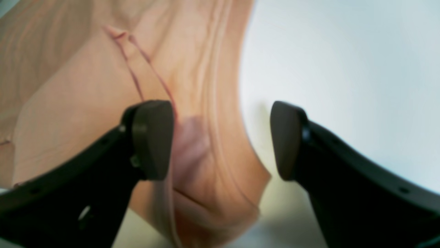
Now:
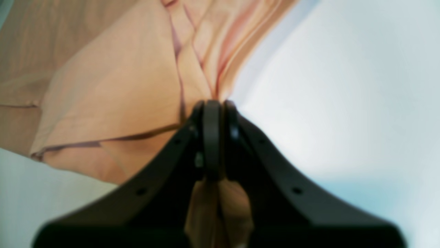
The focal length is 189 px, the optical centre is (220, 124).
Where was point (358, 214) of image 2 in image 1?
on the gripper
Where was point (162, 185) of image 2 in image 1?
on the gripper
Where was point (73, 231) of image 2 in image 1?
on the gripper
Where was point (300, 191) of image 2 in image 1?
on the gripper
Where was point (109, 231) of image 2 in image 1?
on the gripper
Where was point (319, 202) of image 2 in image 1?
on the gripper
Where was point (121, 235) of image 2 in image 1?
on the gripper
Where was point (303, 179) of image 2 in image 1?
on the gripper
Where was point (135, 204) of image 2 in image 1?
on the gripper
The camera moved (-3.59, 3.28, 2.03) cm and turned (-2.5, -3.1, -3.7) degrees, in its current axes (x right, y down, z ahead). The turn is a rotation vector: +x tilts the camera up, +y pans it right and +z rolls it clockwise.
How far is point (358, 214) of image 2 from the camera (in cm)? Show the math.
Match in image 1: it moves with the camera, so can't triangulate
Depth by eye ≈ 4.8 cm
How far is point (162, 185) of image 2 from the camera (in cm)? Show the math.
Match in image 1: it moves with the camera, so can't triangulate
Depth by eye ≈ 6.0 cm
